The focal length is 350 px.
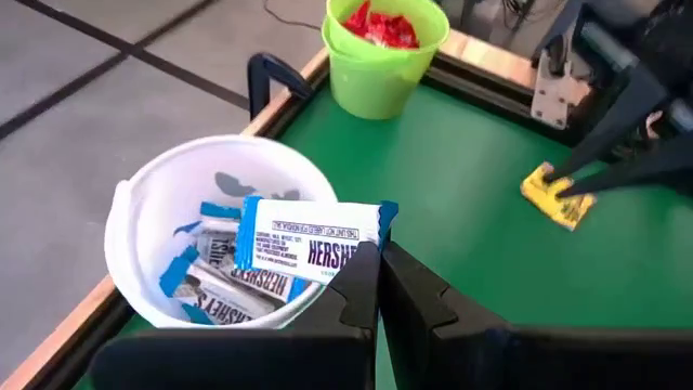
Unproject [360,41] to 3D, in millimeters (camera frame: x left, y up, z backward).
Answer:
(-12, 165, -370)

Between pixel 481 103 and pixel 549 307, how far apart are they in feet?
0.961

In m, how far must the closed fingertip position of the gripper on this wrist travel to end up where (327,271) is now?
0.023

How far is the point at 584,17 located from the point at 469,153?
0.774ft

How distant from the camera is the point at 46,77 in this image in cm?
154.7

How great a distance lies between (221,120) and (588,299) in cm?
150.3

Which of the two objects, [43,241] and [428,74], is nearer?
[428,74]

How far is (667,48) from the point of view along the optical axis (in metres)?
0.199

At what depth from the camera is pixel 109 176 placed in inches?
52.00

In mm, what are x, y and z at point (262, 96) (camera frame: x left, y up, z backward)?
(119, 140, -485)

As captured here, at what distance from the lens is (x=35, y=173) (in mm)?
1285

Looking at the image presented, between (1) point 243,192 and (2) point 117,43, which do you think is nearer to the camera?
(1) point 243,192

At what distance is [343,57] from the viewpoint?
0.397m

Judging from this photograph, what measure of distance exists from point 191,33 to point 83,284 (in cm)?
137.7

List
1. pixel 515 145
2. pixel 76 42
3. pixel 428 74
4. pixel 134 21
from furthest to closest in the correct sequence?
pixel 134 21 > pixel 76 42 > pixel 428 74 > pixel 515 145

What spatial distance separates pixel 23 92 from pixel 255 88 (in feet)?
5.373

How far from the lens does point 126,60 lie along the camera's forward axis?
1.677 meters

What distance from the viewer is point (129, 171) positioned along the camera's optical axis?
1341 millimetres

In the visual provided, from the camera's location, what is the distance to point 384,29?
0.430m

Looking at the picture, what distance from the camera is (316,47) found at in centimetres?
193.4

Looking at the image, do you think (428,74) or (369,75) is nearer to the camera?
(369,75)

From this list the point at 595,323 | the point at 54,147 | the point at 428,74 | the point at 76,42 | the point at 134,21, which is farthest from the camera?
the point at 134,21

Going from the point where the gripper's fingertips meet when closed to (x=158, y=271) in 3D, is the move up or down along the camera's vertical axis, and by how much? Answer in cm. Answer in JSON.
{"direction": "down", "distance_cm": 3.5}

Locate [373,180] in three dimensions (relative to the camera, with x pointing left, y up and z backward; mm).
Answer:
(-28, 20, -413)

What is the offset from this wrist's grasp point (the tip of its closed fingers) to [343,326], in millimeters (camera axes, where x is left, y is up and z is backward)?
(11, -2, 52)

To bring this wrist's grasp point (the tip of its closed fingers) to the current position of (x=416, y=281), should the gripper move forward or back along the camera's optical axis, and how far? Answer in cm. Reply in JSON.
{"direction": "back", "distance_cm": 3.3}

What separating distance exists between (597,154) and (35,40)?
231.3cm
